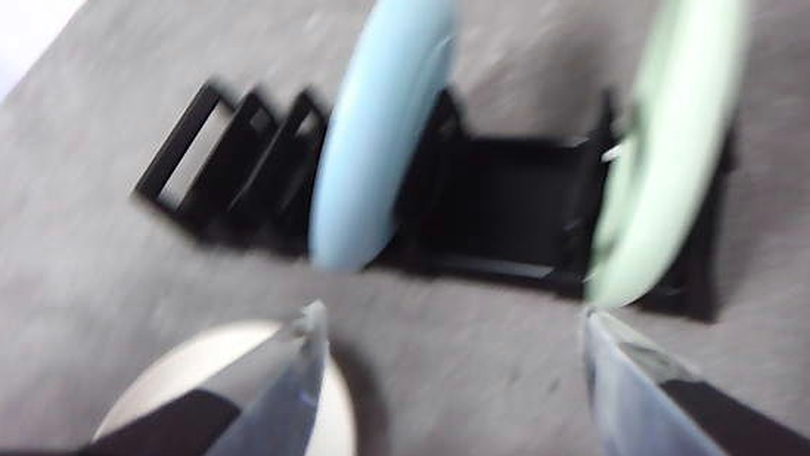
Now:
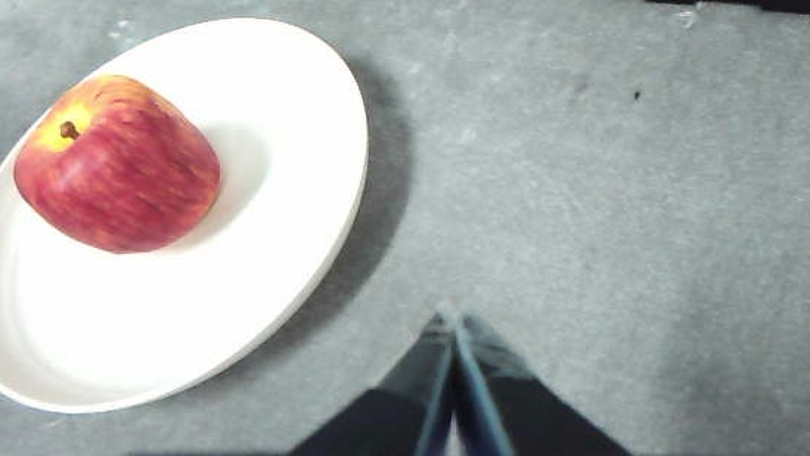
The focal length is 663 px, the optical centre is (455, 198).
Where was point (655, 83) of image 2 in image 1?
[568, 375]
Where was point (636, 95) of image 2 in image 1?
[554, 386]
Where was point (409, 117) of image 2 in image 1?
[387, 402]
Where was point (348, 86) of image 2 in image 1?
[338, 392]
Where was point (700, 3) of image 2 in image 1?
hidden
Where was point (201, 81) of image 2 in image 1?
hidden
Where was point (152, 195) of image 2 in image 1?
out of view
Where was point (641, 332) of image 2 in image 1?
out of view
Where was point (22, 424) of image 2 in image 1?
out of view
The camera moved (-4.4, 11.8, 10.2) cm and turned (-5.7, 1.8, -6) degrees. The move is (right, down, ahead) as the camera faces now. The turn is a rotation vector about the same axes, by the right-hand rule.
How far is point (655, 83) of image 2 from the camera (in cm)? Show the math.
In image 1: (568, 375)
Lens distortion: small
Corrected for the turn = (568, 375) rotated by (5.7, -1.8, 6) degrees = (529, 315)
Parallax in y = 315 − 83 = 232 px
Pixels from centre = 315 − 198 = 117 px
Depth = (focal length × move down − pixels from centre × move ahead) / parallax = (663 × 11.8 − 117 × 10.2) / 232 = (7823.4 − 1193.4) / 232 = 6630 / 232 = 28.6 cm
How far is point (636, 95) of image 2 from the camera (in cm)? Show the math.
In image 1: (554, 386)
Lens distortion: small
Corrected for the turn = (554, 386) rotated by (5.7, -1.8, 6) degrees = (515, 324)
Parallax in y = 324 − 95 = 229 px
Pixels from centre = 324 − 198 = 126 px
Depth = (focal length × move down − pixels from centre × move ahead) / parallax = (663 × 11.8 − 126 × 10.2) / 229 = (7823.4 − 1285.2) / 229 = 6538.2 / 229 = 28.6 cm
